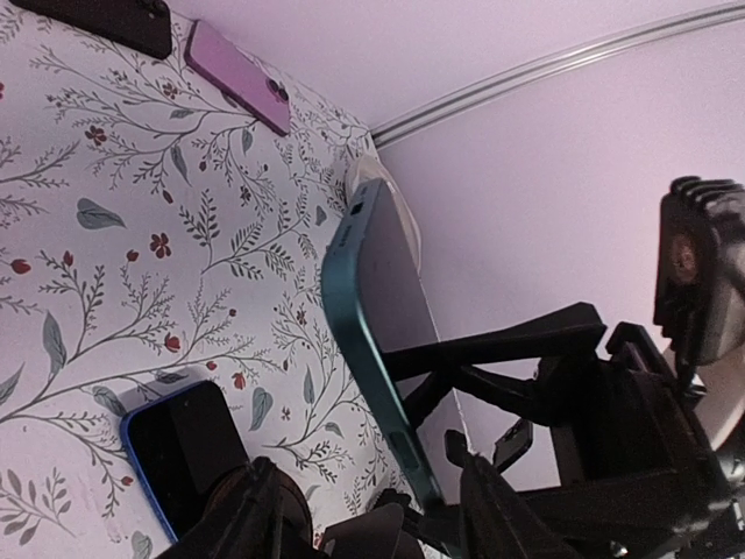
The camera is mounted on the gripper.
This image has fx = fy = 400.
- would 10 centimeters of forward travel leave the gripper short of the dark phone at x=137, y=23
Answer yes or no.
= Yes
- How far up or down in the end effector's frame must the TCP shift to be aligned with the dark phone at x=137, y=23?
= 16.3 centimeters up
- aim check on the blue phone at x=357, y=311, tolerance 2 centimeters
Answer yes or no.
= No
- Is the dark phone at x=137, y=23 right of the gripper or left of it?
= left
